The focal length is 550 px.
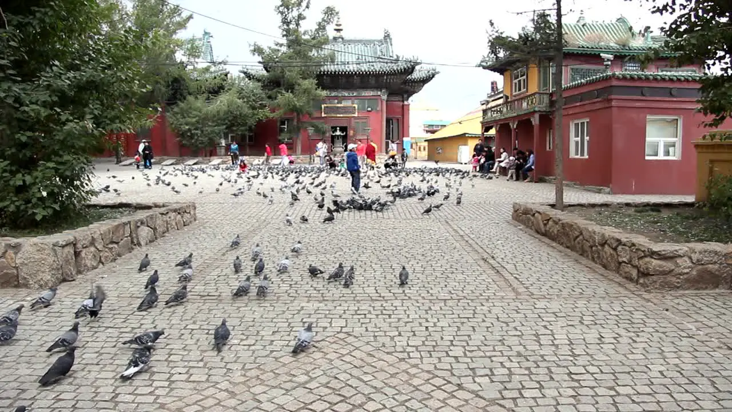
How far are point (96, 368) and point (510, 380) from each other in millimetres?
3124

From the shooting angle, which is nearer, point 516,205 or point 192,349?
point 192,349

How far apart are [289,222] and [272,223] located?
535 mm

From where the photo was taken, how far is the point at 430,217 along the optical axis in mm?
12469

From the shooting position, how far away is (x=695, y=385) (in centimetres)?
390

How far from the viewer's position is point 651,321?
5238 mm

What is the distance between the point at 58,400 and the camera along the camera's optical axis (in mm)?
3711

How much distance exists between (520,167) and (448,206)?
35.7 ft

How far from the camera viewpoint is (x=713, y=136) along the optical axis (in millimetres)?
10844

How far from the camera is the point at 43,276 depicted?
6.37 metres

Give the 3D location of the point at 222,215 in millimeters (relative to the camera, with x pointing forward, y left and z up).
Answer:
(12805, 3336, -219)

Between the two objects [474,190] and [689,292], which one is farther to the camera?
[474,190]

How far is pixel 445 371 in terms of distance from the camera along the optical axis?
4.18 m

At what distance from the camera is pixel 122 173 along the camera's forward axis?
28.8 metres

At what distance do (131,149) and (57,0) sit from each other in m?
37.7

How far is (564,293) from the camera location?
20.5ft

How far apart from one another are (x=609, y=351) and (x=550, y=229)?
5.27 meters

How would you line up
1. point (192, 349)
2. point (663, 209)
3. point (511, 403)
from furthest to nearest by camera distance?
point (663, 209)
point (192, 349)
point (511, 403)

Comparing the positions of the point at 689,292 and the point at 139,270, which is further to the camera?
the point at 139,270

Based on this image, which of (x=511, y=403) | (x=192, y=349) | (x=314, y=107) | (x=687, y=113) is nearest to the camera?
(x=511, y=403)

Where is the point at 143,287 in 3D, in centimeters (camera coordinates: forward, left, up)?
(651, 263, -96)

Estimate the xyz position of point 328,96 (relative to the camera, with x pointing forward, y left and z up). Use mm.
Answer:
(40906, 2775, 8072)

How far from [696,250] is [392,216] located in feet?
23.5
